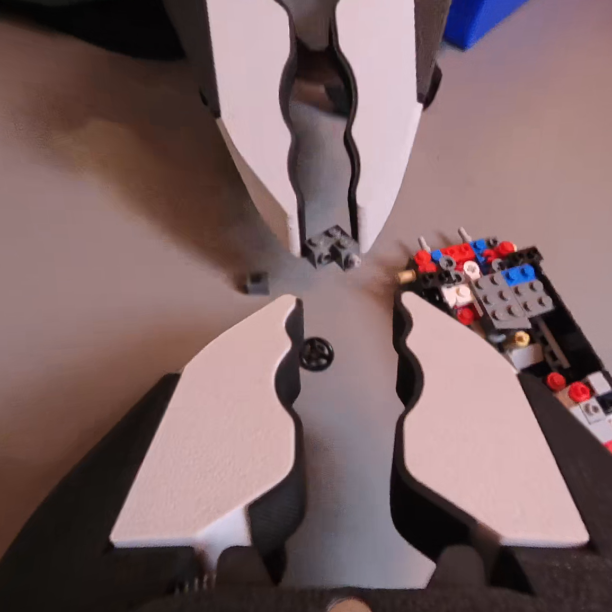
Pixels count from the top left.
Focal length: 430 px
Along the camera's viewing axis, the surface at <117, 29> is 28.1 cm out.
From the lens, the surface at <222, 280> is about 20.7 cm away.
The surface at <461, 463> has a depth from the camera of 7.0 cm.
